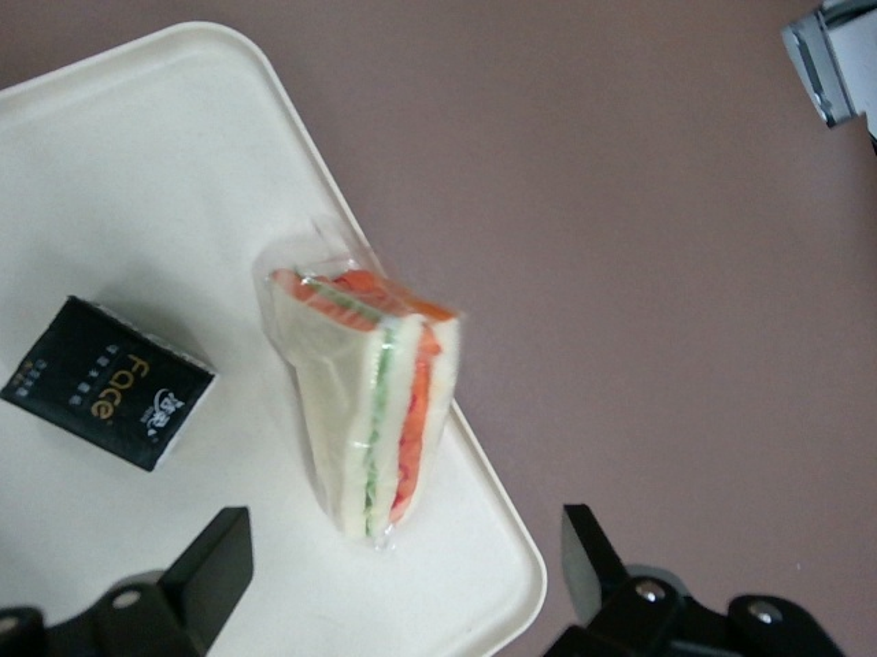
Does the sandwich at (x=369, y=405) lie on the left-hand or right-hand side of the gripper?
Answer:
Left.
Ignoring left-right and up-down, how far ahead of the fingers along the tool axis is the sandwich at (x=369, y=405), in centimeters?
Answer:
6.2 centimeters.
